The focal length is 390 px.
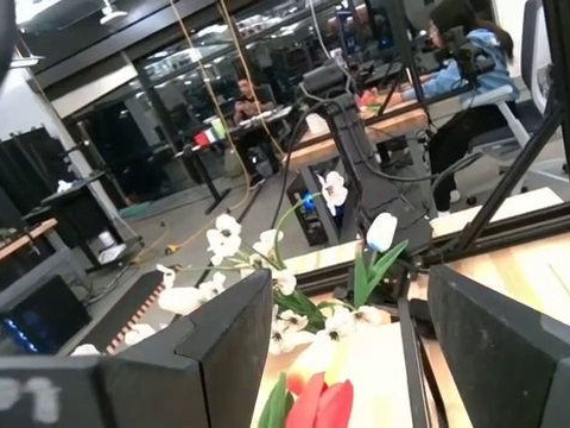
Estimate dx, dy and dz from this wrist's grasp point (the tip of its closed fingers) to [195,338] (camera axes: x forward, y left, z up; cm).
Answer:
(-4.1, 3.5, -0.1)

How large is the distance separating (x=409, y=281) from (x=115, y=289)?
11.911 feet

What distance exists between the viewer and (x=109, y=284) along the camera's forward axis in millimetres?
3865

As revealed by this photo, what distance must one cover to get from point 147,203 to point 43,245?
2.333 m

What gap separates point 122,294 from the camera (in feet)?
11.582

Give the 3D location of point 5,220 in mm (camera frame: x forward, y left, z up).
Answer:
(3547, 2427, -59)

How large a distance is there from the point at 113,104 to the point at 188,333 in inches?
227.35

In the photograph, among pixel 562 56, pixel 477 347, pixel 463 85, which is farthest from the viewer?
pixel 463 85

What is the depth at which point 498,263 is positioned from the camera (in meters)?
0.657

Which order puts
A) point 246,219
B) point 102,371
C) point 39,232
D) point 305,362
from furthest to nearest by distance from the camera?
1. point 246,219
2. point 39,232
3. point 305,362
4. point 102,371

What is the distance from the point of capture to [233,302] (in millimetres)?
82

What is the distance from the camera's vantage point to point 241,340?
7.7cm

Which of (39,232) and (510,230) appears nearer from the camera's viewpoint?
(510,230)

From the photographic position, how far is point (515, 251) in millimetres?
666

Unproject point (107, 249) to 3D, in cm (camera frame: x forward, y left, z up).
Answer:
(442.7, 195.3, -39.1)

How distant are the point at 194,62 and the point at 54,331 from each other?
3294 mm

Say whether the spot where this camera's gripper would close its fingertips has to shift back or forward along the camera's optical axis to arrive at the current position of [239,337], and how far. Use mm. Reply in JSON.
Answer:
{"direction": "back", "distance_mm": 33}

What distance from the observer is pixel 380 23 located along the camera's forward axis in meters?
3.627

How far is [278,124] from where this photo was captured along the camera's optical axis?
4384mm

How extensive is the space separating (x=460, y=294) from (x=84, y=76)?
19.487ft

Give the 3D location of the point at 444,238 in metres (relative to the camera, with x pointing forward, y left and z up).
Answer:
(0.760, -0.327, -0.050)

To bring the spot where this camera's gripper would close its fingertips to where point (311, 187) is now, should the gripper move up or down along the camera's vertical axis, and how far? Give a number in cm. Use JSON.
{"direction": "up", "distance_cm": 16.9}

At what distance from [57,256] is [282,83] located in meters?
2.936

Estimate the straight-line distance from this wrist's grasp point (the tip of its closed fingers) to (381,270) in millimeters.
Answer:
431

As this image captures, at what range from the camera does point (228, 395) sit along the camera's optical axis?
0.070m

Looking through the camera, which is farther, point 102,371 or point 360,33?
point 360,33

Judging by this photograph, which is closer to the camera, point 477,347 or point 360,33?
point 477,347
